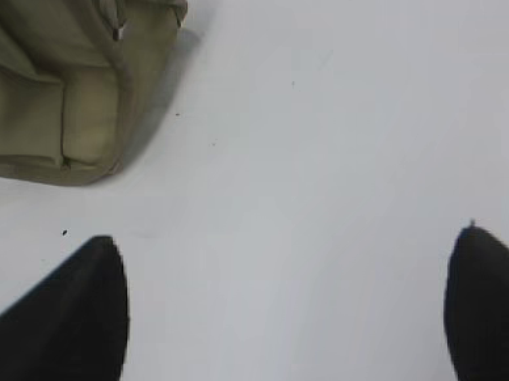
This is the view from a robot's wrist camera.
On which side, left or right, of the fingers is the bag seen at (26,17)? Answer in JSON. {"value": "left"}
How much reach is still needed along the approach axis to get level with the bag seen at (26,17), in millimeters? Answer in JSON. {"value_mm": 172}
